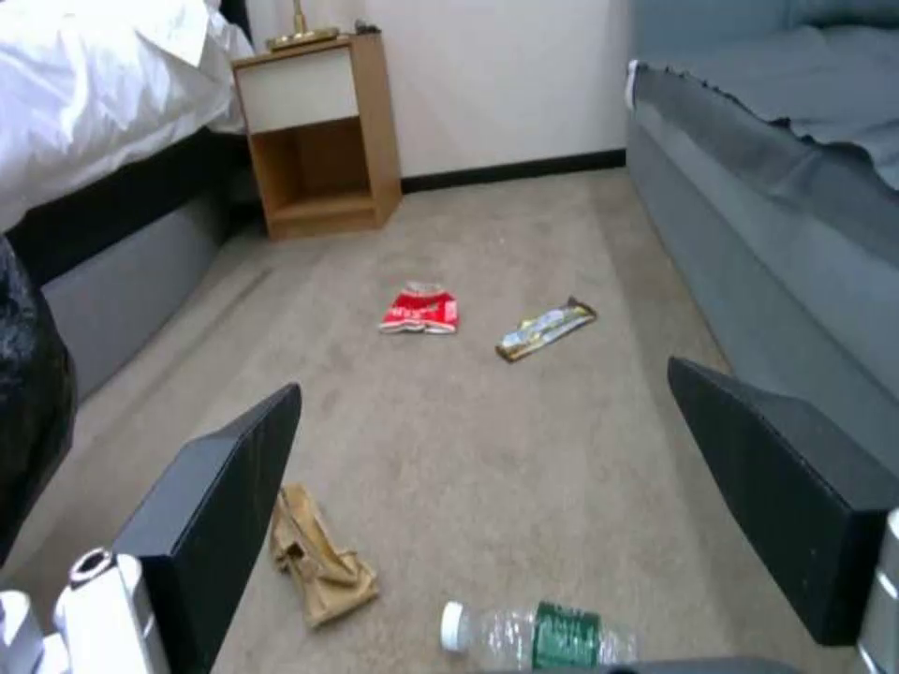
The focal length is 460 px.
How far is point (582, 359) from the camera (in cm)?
80.1
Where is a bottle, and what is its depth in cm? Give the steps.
Pixel: (553, 635)
Endpoints: (441, 635), (635, 637)
Size in the image = √((635 − 441)² + (637 − 635)²) = 194 px
Real size ≈ 18.1 cm
Distance = focal length × real size / size in the image = 460 × 18.1 / 194 = 42.9 cm
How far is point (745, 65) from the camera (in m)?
0.796
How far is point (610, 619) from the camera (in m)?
0.461
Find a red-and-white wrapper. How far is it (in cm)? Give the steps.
Pixel: (422, 307)
Endpoints: (390, 307), (457, 309)
Size in the image = √((457 − 390)² + (309 − 307)²) = 67 px
Real size ≈ 15.0 cm
Distance = focal length × real size / size in the image = 460 × 15.0 / 67 = 103.0 cm
